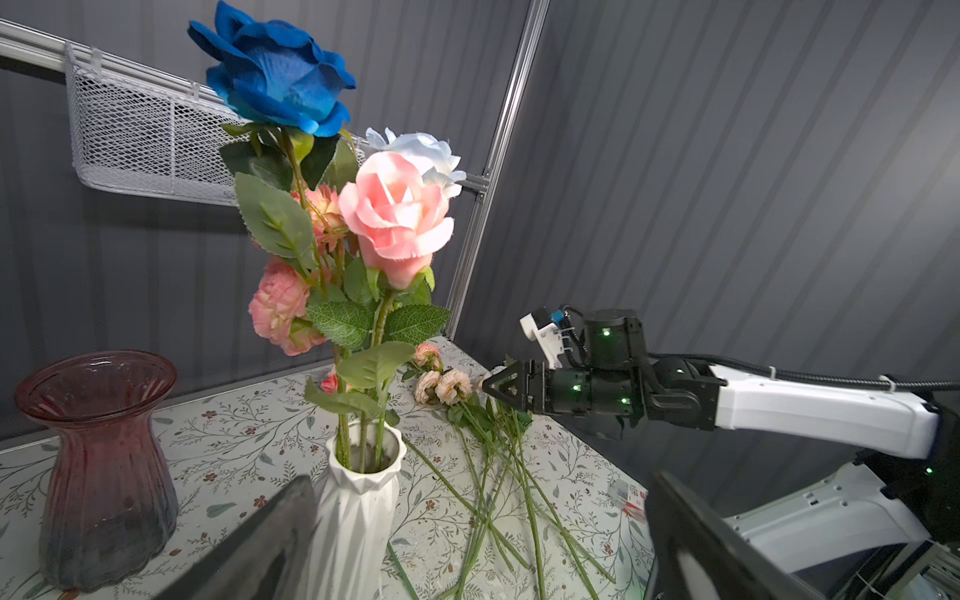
Which would the camera see as farther away: the white vase or the deep blue rose at (278, 80)?
white vase

For the pink rose at (395, 211), is its width over 100 millimetres? Return a boolean.
false

what is distance of the pink rose at (395, 211) to the camera
Use mm. Roughly is fine.
158

